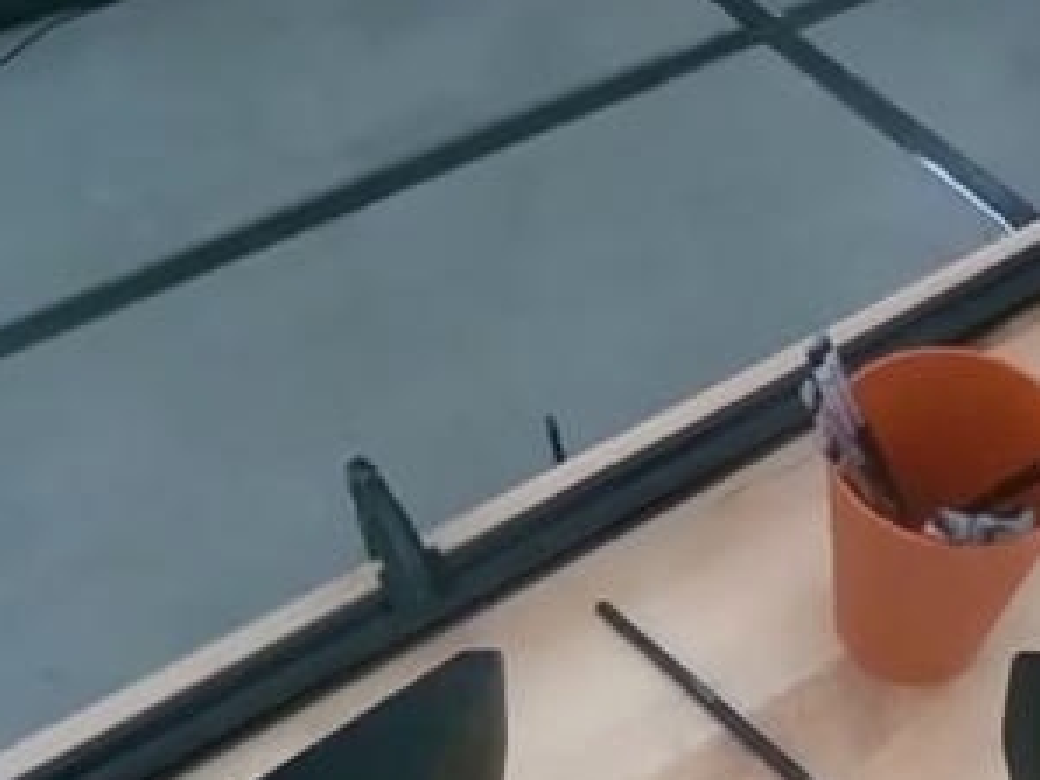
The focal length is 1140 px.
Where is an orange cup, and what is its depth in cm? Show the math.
Position in the image: (968, 421)
Endpoints: (911, 680), (972, 350)
Size in the image = sqrt((972 - 911)**2 + (680 - 350)**2) = 336 px
Physical size ~ 12.0 cm
Depth = focal length * physical size / size in the image = 1140 * 12.0 / 336 = 40.7 cm
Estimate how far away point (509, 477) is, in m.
1.600
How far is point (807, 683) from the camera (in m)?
0.421
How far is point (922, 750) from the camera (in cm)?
40.4
